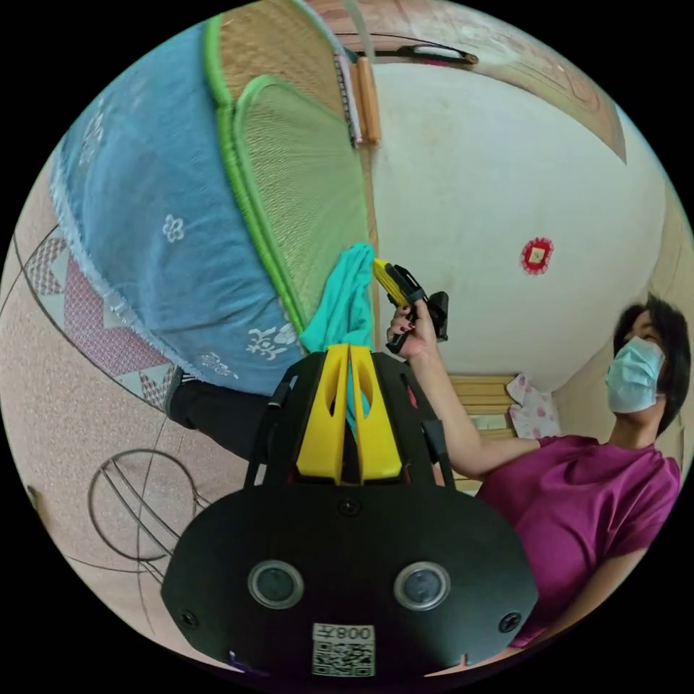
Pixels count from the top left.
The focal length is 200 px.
Q1. distance from camera to the spot at pixel x=213, y=333? Answer in a sentence.
A1. The spot at pixel x=213, y=333 sits 31.0 centimetres from the camera.

Q2. Tell me the distance between the camera and the spot at pixel x=474, y=318. Answer in a sentence.
A2. The depth of the spot at pixel x=474, y=318 is 200.9 centimetres.

Q3. What is the depth value of the spot at pixel x=444, y=234? Answer in a sentence.
A3. The spot at pixel x=444, y=234 is at a depth of 138.5 centimetres.

Q4. the spot at pixel x=467, y=283 vs the spot at pixel x=347, y=189, which is further away
Answer in a sentence.
A4. Of the spot at pixel x=467, y=283 and the spot at pixel x=347, y=189, the one sitting further away is the spot at pixel x=467, y=283.

Q5. From the camera, how far is the spot at pixel x=212, y=395? Answer in a sentence.
A5. From where the picture was taken, the spot at pixel x=212, y=395 is about 59.1 centimetres away.

